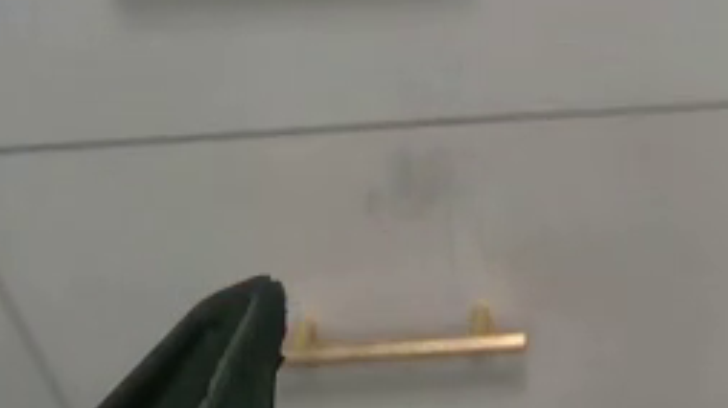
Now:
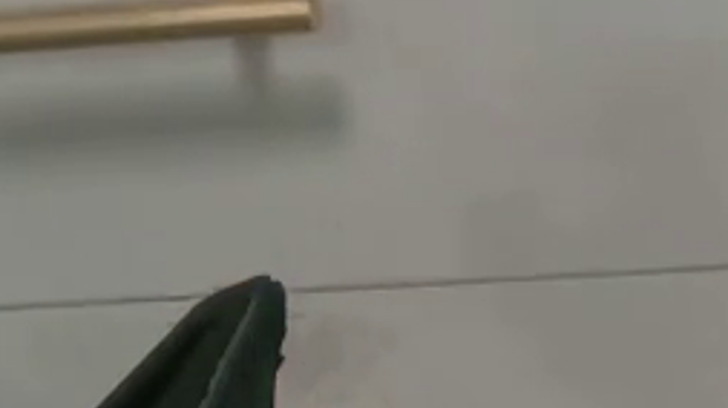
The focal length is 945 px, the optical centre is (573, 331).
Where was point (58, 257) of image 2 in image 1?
[239, 90]
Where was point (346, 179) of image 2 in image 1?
[463, 25]
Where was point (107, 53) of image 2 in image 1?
out of view
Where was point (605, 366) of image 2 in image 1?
[652, 192]
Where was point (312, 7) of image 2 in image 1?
out of view
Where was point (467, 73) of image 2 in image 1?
out of view
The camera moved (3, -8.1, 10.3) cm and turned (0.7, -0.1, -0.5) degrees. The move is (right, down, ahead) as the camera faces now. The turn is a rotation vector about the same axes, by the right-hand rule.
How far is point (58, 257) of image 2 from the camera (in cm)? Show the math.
Match in image 1: (239, 90)
Lens distortion: small
Without the rotation = (239, 90) rotated by (-0.7, 0.1, 0.5) degrees = (244, 100)
Disparity in x = 244 − 58 = 186 px
Pixels from centre = 244 − 573 = -329 px
Depth = (focal length × move right − pixels from centre × move ahead) ÷ disparity = (945 × 3 − (-329) × 10.3) ÷ 186 = (2835 − (-3388.7)) ÷ 186 = 6223.7 ÷ 186 = 33.5 cm
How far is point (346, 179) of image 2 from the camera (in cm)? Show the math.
Match in image 1: (463, 25)
Lens distortion: small
Without the rotation = (463, 25) rotated by (-0.7, 0.1, 0.5) degrees = (468, 37)
Disparity in y = 37 − 179 = -142 px
Pixels from centre = 37 − 331 = -294 px
Depth = (focal length × move down − pixels from centre × move ahead) ÷ disparity = (945 × (-8.1) − (-294) × 10.3) ÷ (-142) = (-7654.5 − (-3028.2)) ÷ (-142) = -4626.3 ÷ (-142) = 32.6 cm
